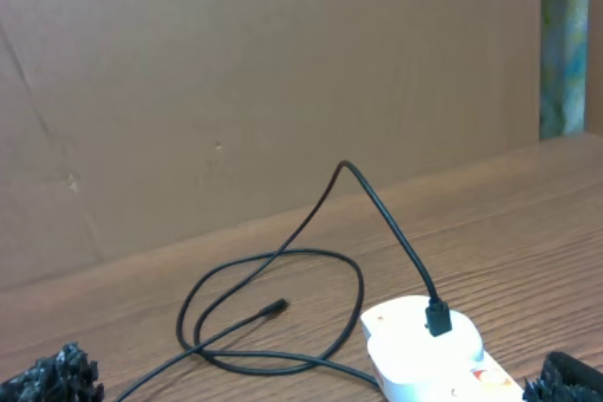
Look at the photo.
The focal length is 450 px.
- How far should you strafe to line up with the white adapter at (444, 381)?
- 7.2 cm right
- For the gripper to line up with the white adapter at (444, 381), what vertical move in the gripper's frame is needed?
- 13.5 cm down
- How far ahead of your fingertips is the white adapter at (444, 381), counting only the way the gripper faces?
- Around 13.0 cm
